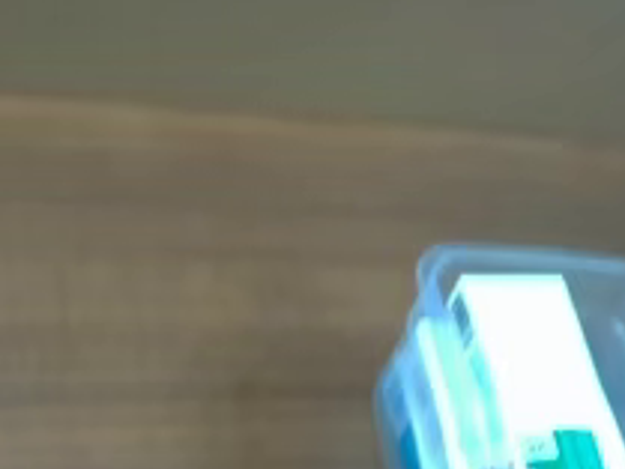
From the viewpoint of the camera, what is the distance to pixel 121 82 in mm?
623

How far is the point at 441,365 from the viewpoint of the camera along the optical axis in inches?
17.75

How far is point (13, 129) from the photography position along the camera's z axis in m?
0.592

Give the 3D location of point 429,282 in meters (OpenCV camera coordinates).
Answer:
(0.052, 0.023, 0.458)

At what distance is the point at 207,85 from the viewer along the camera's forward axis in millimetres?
637

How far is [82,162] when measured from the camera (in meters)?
0.588

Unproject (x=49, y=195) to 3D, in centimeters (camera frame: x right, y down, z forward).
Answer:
(-15.6, -2.3, 56.3)

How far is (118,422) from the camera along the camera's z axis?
1.548 feet

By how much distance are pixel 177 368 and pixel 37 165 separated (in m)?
0.163

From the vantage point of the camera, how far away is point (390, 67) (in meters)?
0.657

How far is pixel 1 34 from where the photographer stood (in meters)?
0.579

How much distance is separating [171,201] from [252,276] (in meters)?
0.071

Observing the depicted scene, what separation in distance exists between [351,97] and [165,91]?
0.124m

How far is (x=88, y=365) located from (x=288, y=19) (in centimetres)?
25.2

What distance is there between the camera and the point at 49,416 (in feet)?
1.519

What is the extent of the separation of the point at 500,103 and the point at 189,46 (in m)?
0.222

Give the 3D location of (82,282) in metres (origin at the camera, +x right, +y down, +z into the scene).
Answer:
(-0.128, 0.026, 0.527)
